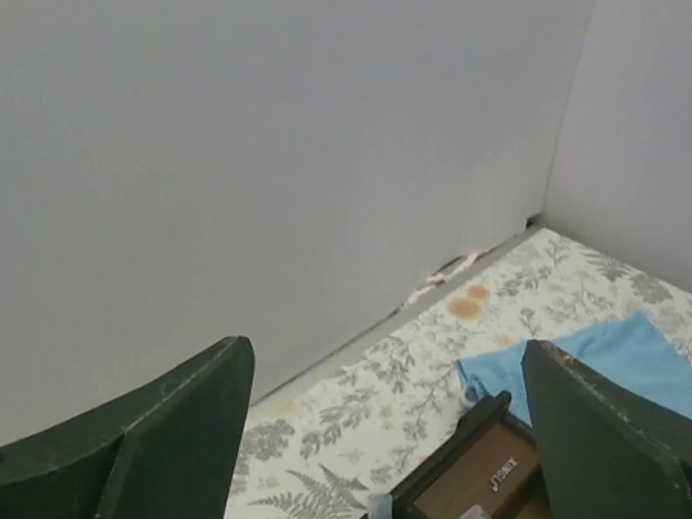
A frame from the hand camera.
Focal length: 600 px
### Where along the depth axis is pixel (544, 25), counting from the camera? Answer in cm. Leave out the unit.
70.0

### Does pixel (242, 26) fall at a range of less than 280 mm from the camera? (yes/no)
No.

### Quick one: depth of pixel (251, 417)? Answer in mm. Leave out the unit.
574

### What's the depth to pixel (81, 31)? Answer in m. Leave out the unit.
0.345

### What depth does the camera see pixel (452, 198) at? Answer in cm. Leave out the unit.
73.3

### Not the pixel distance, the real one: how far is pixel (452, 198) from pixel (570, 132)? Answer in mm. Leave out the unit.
244

